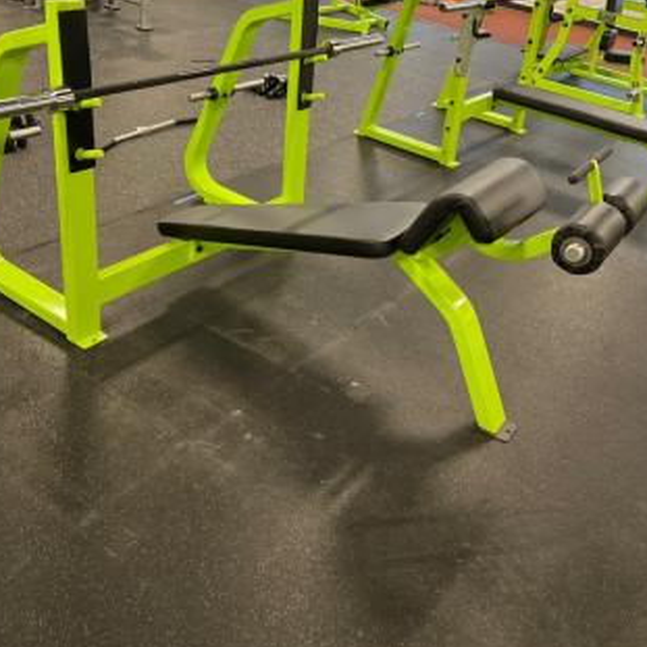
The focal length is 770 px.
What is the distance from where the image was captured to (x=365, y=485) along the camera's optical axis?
177 cm

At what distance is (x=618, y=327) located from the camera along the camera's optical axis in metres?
2.51

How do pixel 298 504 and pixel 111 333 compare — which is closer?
pixel 298 504

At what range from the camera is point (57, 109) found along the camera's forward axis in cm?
165

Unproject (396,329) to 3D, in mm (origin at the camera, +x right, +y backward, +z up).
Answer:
(216, -2304, -16)

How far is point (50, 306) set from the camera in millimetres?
2073

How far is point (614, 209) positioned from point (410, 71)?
11.7 ft

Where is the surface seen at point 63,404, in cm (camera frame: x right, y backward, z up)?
(-62, -185, -19)

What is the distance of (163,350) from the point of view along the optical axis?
6.78 ft

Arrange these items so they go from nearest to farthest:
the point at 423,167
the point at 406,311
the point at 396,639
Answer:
the point at 396,639
the point at 406,311
the point at 423,167

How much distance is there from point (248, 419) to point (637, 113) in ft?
11.7

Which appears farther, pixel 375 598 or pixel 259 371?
pixel 259 371

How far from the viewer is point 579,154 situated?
3.97 meters

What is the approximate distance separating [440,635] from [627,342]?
130cm

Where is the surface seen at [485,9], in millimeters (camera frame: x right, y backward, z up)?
(721, -3287, 1387)

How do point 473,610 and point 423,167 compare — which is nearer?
point 473,610

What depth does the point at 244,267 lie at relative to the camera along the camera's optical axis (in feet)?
8.23

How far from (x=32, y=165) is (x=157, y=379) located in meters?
1.44

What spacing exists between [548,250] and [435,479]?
0.62 m

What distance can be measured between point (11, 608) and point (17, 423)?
48 centimetres

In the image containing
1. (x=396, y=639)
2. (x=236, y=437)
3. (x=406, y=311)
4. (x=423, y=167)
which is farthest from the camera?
(x=423, y=167)

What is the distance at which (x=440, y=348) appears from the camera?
7.38 ft

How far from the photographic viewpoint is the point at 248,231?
2.02 meters
